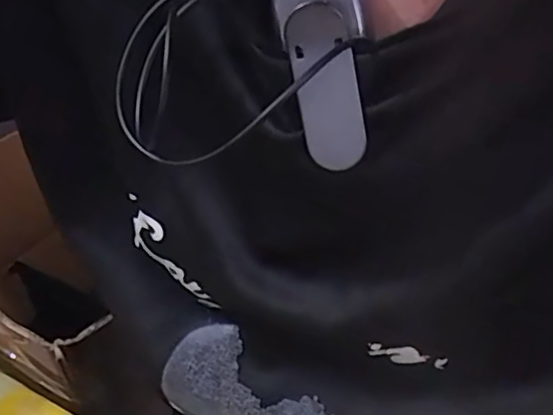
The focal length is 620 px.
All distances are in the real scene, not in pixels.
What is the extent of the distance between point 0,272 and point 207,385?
80.3 cm

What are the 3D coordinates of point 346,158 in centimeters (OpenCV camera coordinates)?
(2.0, -1.4, 17.3)

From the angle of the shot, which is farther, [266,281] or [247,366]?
[247,366]

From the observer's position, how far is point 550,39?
6.42 inches

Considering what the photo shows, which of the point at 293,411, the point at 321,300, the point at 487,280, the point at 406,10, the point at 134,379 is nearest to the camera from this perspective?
the point at 406,10

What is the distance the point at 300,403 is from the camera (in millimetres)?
242

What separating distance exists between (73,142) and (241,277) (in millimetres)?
93

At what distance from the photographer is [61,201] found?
0.278 meters

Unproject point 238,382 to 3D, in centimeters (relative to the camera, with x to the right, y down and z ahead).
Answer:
(-1.5, 7.1, 25.1)

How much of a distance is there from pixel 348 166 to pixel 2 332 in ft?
1.905

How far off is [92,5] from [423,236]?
14.3 centimetres

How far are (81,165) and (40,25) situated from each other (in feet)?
0.192

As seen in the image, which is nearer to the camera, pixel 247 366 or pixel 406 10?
pixel 406 10

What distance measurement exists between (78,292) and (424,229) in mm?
903

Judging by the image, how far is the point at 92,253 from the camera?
11.12 inches

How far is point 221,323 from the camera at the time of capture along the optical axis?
0.258 metres

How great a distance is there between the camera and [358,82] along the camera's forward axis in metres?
0.166

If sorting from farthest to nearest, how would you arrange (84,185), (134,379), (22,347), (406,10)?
(134,379)
(22,347)
(84,185)
(406,10)

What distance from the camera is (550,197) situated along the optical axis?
0.589ft

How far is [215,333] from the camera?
257mm

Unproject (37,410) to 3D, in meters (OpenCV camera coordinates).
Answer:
(-0.118, 0.100, 0.307)

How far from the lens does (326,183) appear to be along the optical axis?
0.593 feet

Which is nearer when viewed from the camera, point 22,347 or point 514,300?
point 514,300
